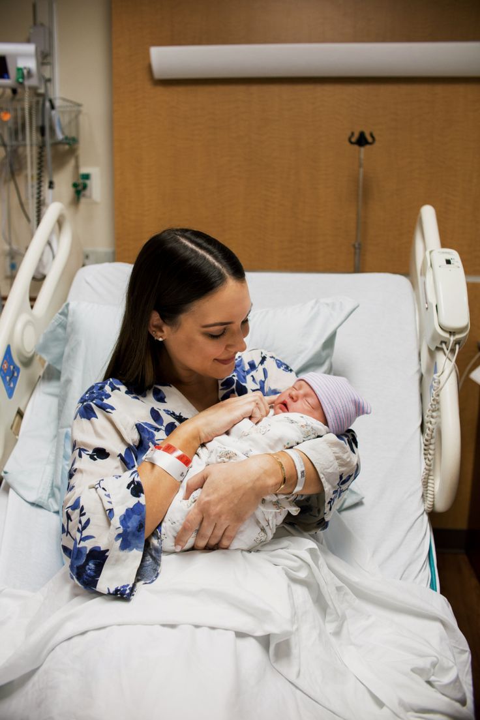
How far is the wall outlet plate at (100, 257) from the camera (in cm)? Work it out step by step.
Edges: (83, 258), (114, 255)
Real span ≈ 15.1 cm
Span in pixels = sqrt((114 - 83)^2 + (258 - 255)^2) = 31 px
Focal length ≈ 660 px
Distance = focal length * real span / span in pixels = 660 * 15.1 / 31 = 321.5 cm
